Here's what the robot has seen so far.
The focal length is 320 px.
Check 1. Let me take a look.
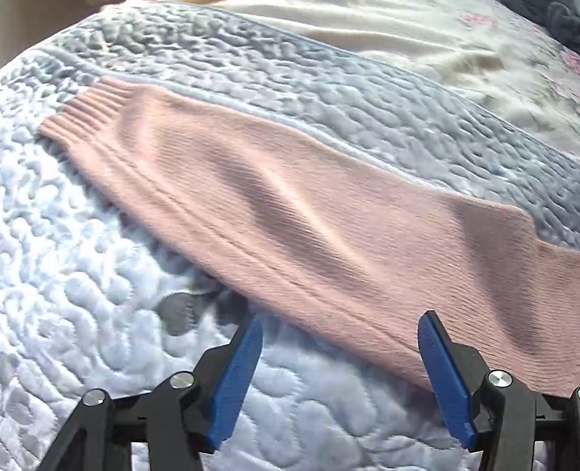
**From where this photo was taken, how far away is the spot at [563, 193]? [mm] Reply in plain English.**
244 millimeters, roughly.

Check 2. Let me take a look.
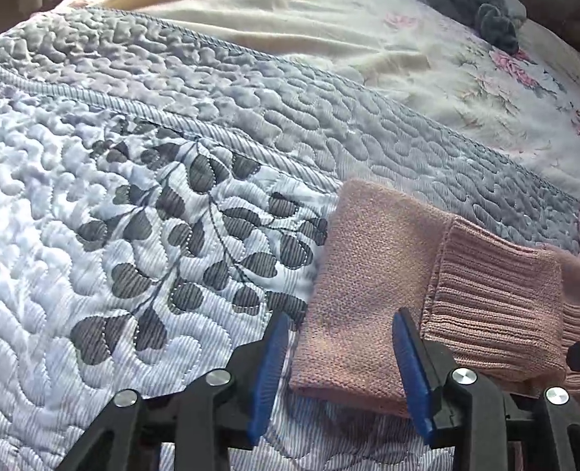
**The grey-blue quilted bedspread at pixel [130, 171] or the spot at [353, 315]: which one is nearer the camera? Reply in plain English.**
Looks like the spot at [353, 315].

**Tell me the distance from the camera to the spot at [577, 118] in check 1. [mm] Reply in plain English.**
Its depth is about 326 millimeters.

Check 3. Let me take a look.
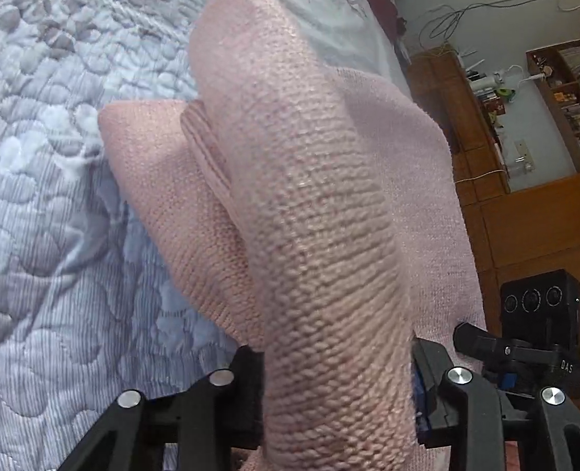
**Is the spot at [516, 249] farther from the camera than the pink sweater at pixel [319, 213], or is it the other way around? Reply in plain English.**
The spot at [516, 249], I'd say.

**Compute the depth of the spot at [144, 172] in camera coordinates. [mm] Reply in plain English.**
It's about 133 millimeters away.

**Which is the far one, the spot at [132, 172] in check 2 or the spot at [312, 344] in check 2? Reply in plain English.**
The spot at [132, 172] in check 2 is the more distant one.

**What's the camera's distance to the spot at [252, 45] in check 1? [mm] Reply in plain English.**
Maybe 327 millimeters.

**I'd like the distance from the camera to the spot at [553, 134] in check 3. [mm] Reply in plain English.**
The spot at [553, 134] in check 3 sits about 1665 millimeters away.

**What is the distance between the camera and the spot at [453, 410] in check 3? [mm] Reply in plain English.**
It's about 66 millimeters away.

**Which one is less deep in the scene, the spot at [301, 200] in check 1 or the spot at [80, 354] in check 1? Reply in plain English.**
Should be the spot at [80, 354] in check 1.

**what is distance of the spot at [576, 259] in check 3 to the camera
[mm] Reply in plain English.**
Close to 1105 millimeters.

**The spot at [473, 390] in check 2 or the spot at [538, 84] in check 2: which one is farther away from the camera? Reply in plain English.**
Probably the spot at [538, 84] in check 2.

